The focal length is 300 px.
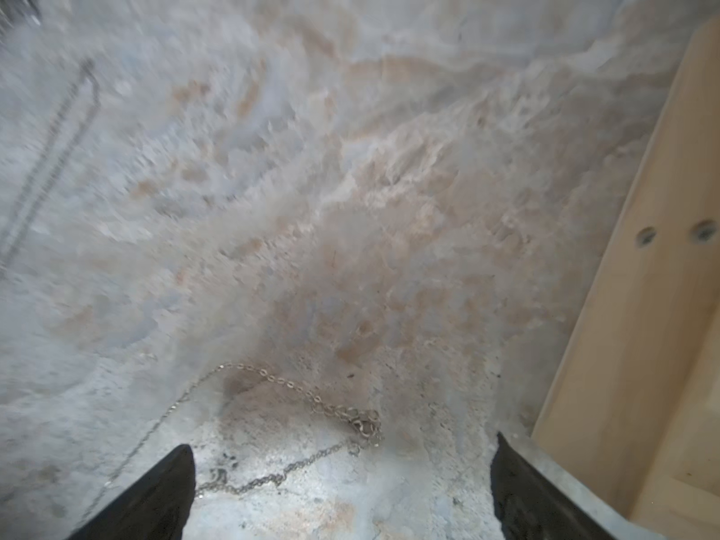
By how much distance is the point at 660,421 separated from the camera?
8.5 centimetres

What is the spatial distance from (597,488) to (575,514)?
0.034 metres

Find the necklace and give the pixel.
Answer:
(315, 398)

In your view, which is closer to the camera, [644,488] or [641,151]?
[644,488]

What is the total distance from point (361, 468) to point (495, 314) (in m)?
0.073

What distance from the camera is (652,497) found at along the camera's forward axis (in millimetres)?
82

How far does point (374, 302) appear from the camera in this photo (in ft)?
0.362

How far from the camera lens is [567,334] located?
0.388ft

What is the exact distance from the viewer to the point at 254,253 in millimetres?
106

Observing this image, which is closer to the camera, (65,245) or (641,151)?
(65,245)

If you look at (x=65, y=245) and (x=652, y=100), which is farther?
(x=652, y=100)

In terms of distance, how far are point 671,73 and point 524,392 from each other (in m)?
0.119

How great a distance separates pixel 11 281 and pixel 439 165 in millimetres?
155

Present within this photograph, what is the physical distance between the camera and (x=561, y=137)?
11.7 centimetres

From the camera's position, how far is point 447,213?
0.113m

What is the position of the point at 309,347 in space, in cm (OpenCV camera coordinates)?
(-1.9, 2.7, 10.8)

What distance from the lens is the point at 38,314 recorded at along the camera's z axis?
97mm

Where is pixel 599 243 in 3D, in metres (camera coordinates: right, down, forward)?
(0.087, -0.009, 0.119)
